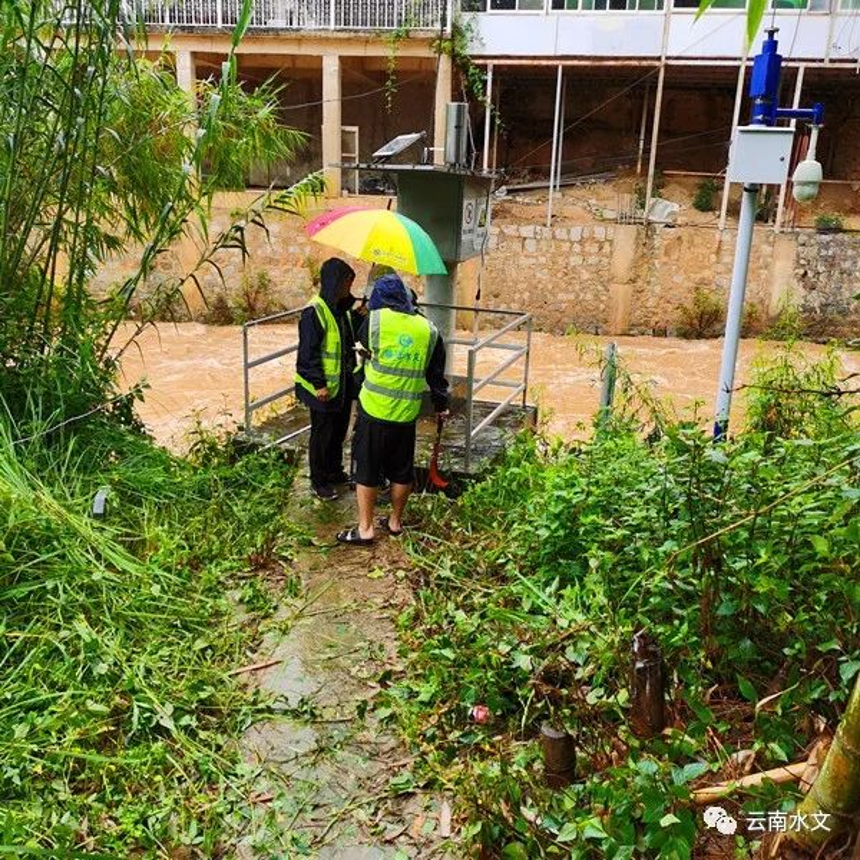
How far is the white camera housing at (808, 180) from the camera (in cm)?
564.8
